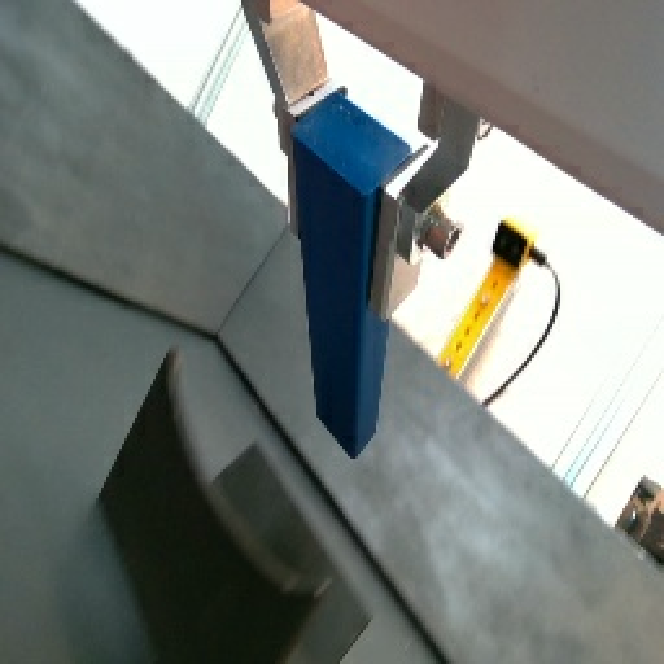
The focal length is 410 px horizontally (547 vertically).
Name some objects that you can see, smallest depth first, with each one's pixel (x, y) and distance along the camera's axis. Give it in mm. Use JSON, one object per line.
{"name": "dark curved metal part", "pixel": [206, 587], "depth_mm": 170}
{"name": "yellow metal bracket", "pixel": [512, 245], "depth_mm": 517}

